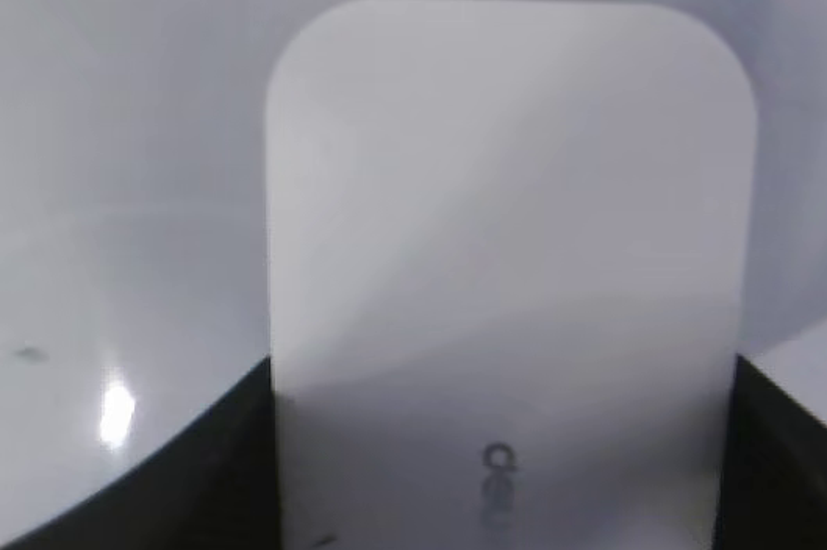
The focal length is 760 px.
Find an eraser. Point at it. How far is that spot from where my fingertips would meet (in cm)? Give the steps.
Where the fingertips would meet: at (496, 397), depth ≈ 12.1 cm
Eraser: at (510, 280), depth ≈ 9.7 cm
Ahead = object depth − fingertip depth = 9.7 − 12.1 = -2.4 cm
Right of the fingertips ≈ 0.2 cm
Down from the fingertips ≈ -2.0 cm
Straight-line distance = √(ahead² + right² + down²) = √((-2.4)² + 0.2² + (-2.0)²) = 3.1 cm
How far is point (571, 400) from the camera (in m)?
0.100
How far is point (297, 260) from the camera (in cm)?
9.6
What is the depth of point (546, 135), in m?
0.093
